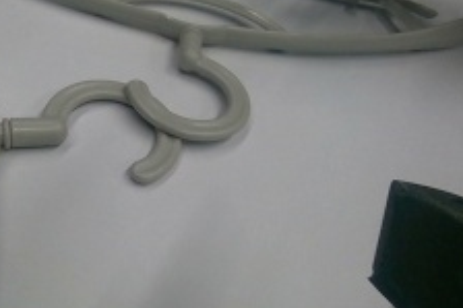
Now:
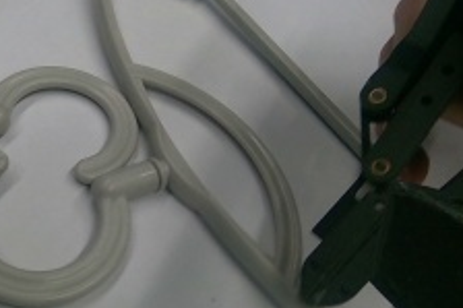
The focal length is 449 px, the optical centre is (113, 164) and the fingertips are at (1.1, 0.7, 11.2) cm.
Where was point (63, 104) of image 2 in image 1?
[109, 113]
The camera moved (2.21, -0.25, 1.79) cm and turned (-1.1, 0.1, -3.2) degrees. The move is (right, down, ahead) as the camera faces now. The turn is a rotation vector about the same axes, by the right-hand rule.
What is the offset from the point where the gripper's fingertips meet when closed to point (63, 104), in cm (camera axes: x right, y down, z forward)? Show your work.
In image 1: (109, 113)
Lens distortion: small
Corrected for the turn = (109, 113) rotated by (1.1, -0.1, 3.2) degrees = (111, 104)
Parallax in x = 111 − 63 = 48 px
Pixels from centre = 111 − 113 = -2 px
Depth = (focal length × move right − pixels from centre × move ahead) / parallax = (449 × 2.21 − (-2) × 1.79) / 48 = (992.29 − (-3.58)) / 48 = 995.87 / 48 = 20.7 cm
Right of the camera = (x − centre x) × depth / focal length = (63 − 113) × 20.7 / 449 = -2.3 cm
Down from the camera = (y − centre y) × depth / focal length = (104 − 164) × 20.7 / 449 = -2.8 cm
From the fingertips = (right, down, depth) − fingertips = (-2.3, -2.8, 20.7) − (1.1, 0.7, 11.2) = (-3.4, -3.5, 9.5) cm
Between the fingers? no
